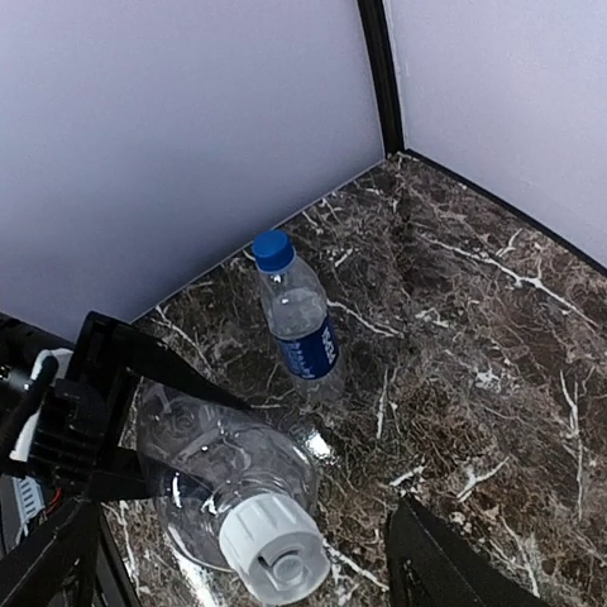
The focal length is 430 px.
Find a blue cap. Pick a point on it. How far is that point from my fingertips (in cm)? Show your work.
Where the fingertips would meet: pixel (243, 523), depth ≈ 9.4 cm
Blue cap: pixel (272, 247), depth ≈ 32.2 cm
Forward = object depth − fingertip depth = 32.2 − 9.4 = 22.8 cm
Right of the fingertips ≈ 2.2 cm
Down from the fingertips ≈ -9.4 cm
Distance = √(forward² + right² + down²) = √(22.8² + 2.2² + (-9.4)²) = 24.8 cm
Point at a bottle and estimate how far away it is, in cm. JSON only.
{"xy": [292, 291], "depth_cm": 34.4}
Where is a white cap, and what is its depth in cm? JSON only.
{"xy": [272, 543], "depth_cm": 11.5}
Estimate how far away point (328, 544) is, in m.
0.381
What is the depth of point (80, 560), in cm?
8.2
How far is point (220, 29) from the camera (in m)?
0.505
